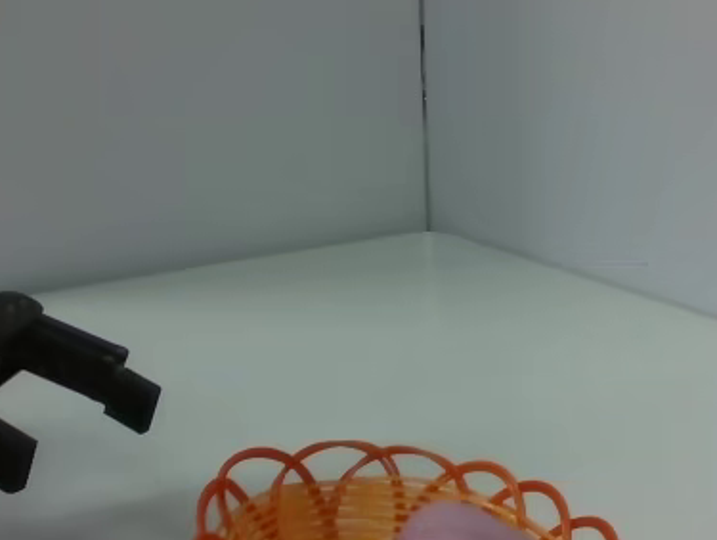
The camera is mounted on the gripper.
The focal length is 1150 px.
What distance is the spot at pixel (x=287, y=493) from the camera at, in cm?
40.9 centimetres
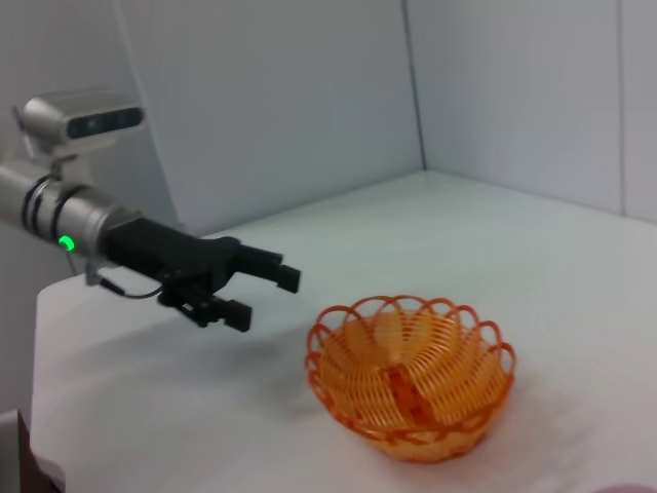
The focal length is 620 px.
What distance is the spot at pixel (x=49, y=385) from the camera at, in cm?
55.4 centimetres
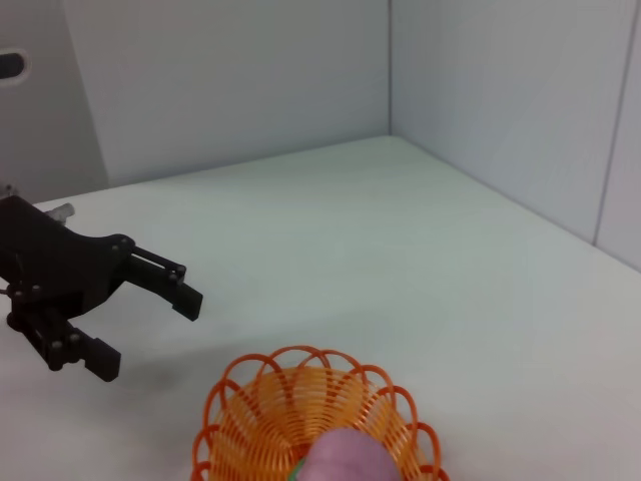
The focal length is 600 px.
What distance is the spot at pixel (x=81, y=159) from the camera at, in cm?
83.8 centimetres
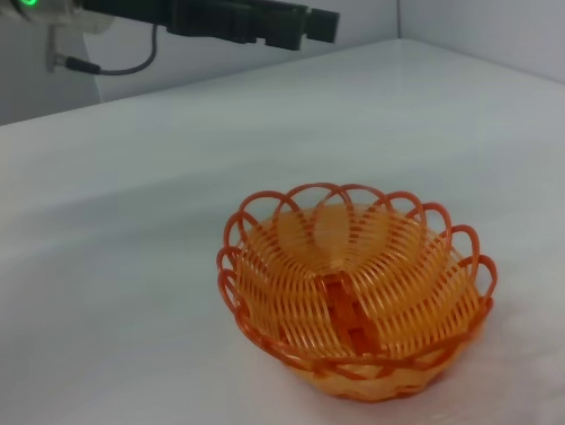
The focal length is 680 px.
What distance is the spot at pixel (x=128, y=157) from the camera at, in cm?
62.9 centimetres
